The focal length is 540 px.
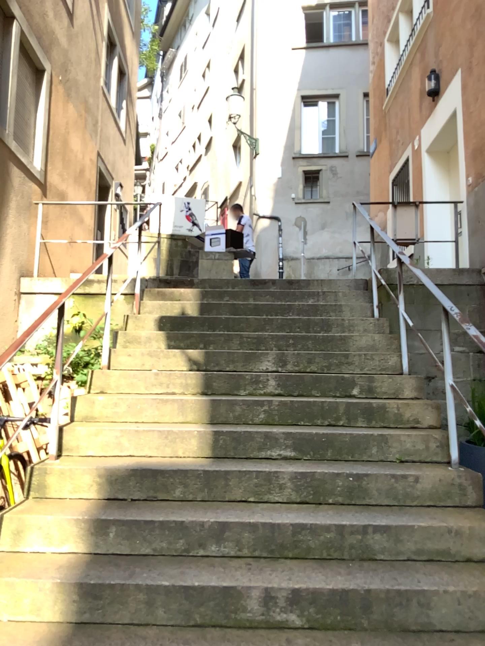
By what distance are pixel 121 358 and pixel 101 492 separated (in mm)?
1504

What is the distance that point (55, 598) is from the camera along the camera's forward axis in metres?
2.17

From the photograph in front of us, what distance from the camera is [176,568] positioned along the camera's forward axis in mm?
2283

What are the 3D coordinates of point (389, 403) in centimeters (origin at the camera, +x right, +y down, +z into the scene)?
(95, 54, 350)

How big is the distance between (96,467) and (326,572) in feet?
4.44

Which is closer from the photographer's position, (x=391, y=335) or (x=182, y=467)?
(x=182, y=467)

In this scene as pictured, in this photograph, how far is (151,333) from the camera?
181 inches

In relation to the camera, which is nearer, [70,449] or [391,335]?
[70,449]

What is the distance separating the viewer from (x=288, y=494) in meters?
2.78

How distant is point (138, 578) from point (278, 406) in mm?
1497

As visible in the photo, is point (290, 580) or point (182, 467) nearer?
point (290, 580)

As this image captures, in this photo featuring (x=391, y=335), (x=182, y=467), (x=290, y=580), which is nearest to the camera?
(x=290, y=580)

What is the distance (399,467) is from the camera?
9.68 feet

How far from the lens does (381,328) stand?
4.72m

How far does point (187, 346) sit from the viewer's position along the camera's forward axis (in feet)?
14.3

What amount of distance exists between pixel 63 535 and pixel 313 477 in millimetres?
1285

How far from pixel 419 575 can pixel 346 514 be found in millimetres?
447

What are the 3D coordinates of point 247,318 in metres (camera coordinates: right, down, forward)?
(0.04, -0.03, 4.90)

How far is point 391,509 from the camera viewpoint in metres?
2.66

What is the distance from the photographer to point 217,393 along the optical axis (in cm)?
361

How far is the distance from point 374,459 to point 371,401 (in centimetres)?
58

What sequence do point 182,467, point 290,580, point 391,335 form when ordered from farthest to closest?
point 391,335
point 182,467
point 290,580

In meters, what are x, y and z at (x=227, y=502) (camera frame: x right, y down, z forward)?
(-0.08, 0.92, 2.73)
